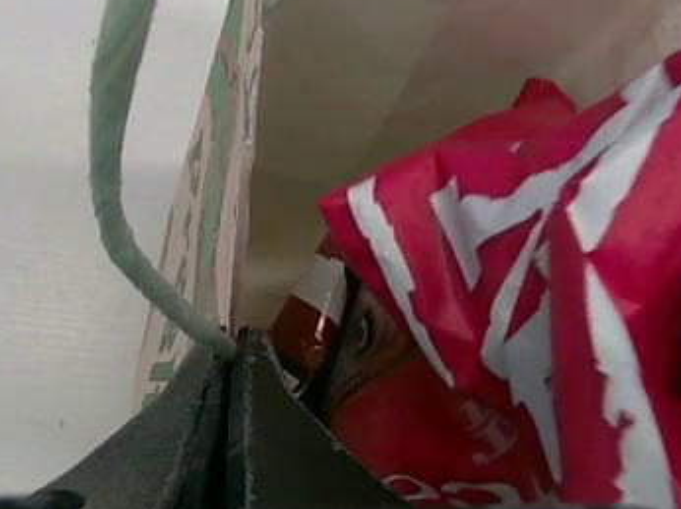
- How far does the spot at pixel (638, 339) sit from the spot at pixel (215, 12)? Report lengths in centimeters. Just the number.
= 39.5
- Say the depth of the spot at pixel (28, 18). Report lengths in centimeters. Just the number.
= 40.6
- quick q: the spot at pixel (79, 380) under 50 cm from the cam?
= Yep.
